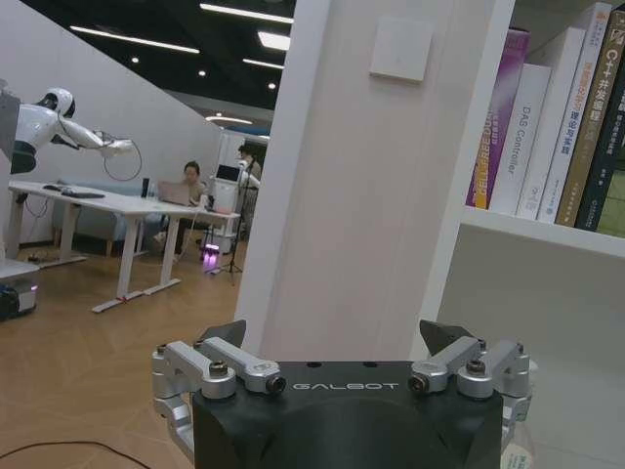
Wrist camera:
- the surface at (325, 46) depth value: 62.1 cm
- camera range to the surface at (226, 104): 610.5 cm
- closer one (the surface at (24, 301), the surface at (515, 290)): The surface at (515, 290)
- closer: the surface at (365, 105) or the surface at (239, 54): The surface at (365, 105)
